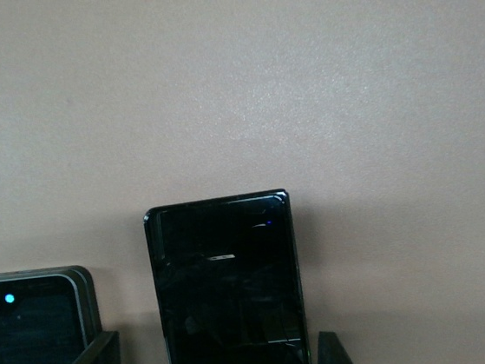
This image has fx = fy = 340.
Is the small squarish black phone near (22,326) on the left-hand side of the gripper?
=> Yep.
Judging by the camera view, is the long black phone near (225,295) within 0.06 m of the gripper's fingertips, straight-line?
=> Yep.
